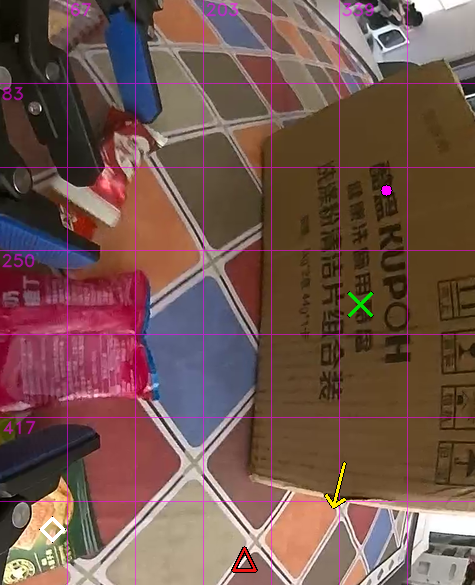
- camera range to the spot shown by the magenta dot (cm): 16.8
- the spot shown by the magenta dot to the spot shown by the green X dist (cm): 6.0
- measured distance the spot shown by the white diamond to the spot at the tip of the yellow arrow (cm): 22.7
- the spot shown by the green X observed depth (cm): 16.5
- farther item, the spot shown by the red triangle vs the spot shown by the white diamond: spot shown by the red triangle
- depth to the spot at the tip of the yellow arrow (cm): 24.8
